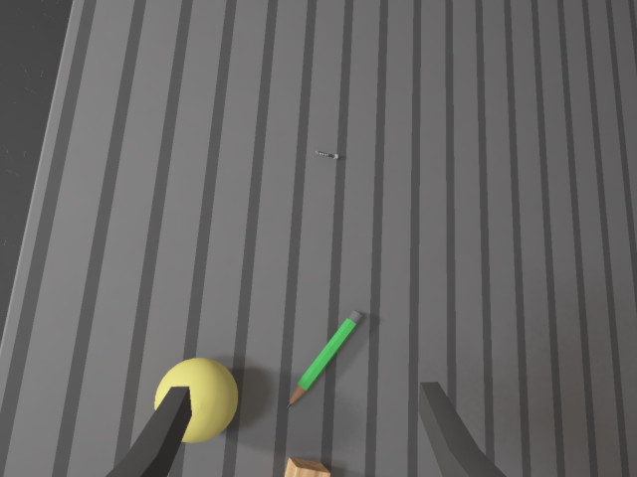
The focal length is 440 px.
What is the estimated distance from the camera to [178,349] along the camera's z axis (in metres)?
0.338

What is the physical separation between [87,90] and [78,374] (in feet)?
0.736

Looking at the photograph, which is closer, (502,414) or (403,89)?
(502,414)

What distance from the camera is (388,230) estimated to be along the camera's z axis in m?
0.408

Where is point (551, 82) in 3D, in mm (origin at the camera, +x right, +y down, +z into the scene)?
(270, -180, 503)

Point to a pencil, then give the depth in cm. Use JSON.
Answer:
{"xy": [325, 356], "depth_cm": 35.9}

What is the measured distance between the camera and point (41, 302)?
319mm

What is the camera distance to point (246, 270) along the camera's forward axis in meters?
0.365

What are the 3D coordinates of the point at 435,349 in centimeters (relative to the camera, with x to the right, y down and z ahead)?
(10.7, 10.1, 39.8)

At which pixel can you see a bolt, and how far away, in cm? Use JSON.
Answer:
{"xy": [327, 154], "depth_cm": 40.2}

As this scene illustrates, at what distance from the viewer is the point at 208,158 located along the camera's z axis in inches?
14.73

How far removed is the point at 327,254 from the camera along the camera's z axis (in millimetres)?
387

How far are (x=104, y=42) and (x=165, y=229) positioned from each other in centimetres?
17.0

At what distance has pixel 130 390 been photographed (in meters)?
0.324

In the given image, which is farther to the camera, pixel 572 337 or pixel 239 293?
pixel 572 337

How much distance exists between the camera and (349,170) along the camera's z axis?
40.9cm

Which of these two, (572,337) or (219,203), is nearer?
(219,203)

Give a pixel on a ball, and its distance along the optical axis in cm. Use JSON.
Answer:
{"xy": [204, 395], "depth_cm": 28.6}

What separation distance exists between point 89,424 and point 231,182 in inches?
8.38

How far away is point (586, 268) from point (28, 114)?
3.726 ft
